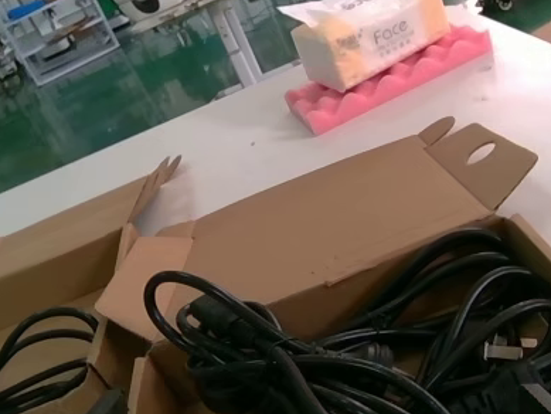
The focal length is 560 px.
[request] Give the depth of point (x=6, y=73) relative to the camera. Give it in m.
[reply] 5.993 m
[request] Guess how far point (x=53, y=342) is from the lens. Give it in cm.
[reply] 48.4 cm
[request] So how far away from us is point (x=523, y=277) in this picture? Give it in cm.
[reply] 27.8 cm
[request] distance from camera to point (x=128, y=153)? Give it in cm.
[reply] 81.8 cm
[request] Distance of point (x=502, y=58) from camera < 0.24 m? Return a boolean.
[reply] False
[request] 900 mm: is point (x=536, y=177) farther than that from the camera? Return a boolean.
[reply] False
